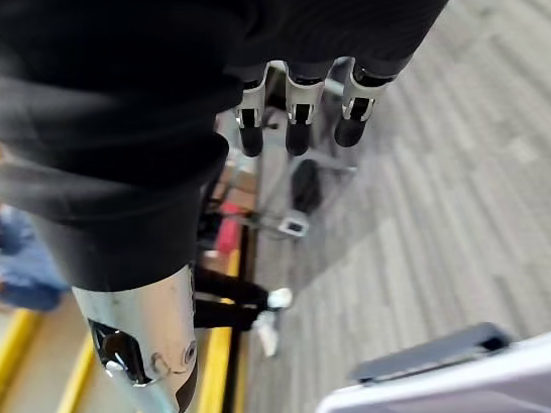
Let me check the distance from the floor at (442,169) to the surface at (348,141). Give it in meters. -> About 0.940 m, straight-line.
I'd like the distance from the camera to the floor at (442,169). Give it in meters. -> About 0.992 m from the camera.
Pick the farther one: the surface at (313,110) or the surface at (289,59). -> The surface at (313,110) is the farther one.
How far off is the surface at (404,282) from whoever took this picture? Give it in meters. -> Roughly 0.947 m.
How far does the surface at (240,62) lie from the point of view of this shot? Give it in meters. -> 0.067 m.
